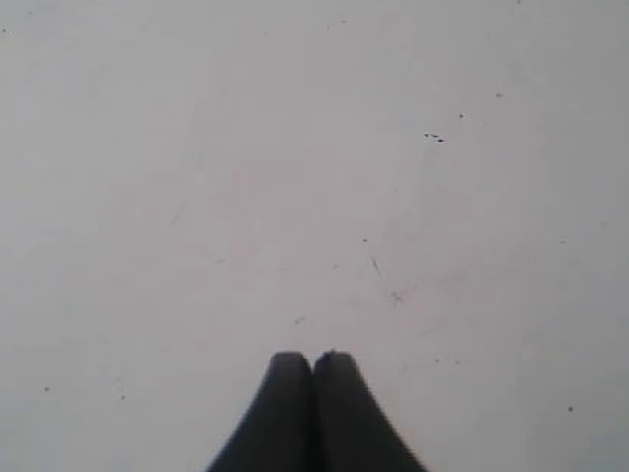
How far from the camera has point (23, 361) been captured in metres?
0.292

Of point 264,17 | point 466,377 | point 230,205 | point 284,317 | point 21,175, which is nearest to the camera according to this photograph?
point 466,377

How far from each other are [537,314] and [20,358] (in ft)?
0.646

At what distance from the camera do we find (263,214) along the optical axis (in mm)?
315

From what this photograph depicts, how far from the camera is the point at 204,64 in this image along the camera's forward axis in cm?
39.0

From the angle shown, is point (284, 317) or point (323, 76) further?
point (323, 76)

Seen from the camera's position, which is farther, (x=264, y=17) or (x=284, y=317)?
(x=264, y=17)

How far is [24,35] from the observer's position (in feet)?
1.460

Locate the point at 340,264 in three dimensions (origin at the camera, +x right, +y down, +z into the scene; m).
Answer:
(0.010, 0.011, 0.291)

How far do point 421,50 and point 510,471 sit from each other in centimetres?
20.9

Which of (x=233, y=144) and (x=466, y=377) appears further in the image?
(x=233, y=144)

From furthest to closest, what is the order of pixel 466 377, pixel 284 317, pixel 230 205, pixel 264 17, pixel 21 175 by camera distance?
pixel 264 17 > pixel 21 175 > pixel 230 205 > pixel 284 317 > pixel 466 377

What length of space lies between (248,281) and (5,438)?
10.4cm

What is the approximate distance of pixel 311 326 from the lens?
0.276 meters

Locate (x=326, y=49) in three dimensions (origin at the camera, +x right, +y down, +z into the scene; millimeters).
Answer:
(6, -96, 377)

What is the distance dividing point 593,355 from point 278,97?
190 millimetres

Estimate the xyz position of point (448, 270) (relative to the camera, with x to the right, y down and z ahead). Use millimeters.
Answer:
(50, 13, 280)

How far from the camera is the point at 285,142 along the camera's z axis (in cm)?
34.0

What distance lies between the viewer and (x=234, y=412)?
0.854 ft

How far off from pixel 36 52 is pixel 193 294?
8.68 inches

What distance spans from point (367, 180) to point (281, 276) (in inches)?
2.29

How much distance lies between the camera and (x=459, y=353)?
0.845 ft

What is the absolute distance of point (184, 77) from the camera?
38.6cm
